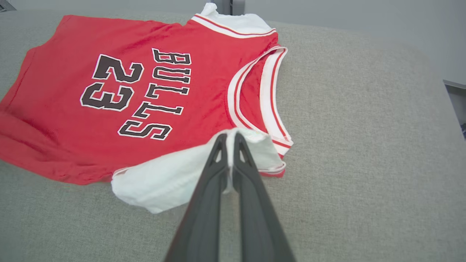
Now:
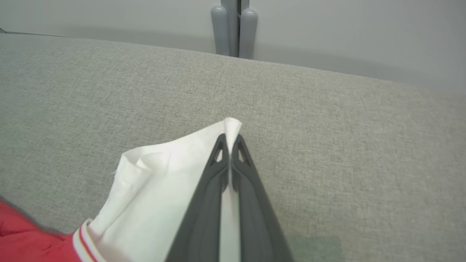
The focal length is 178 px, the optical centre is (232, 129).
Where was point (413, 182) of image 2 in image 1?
[323, 60]
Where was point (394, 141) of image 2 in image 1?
[316, 45]
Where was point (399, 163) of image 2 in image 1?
[317, 53]
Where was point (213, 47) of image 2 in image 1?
hidden
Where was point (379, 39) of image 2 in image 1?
[332, 14]
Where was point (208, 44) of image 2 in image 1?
hidden
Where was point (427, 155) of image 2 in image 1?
[333, 51]
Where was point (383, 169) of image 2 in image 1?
[308, 55]
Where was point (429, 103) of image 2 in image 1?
[340, 31]
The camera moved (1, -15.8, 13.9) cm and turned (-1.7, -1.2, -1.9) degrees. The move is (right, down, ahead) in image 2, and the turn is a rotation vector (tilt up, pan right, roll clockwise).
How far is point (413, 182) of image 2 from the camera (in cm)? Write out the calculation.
In image 1: (323, 60)
Lens distortion: too large to triangulate
Depth by eye ≈ 13.8 cm
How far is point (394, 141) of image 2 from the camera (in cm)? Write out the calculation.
In image 1: (316, 45)
Lens distortion: too large to triangulate
Depth by eye ≈ 15.4 cm
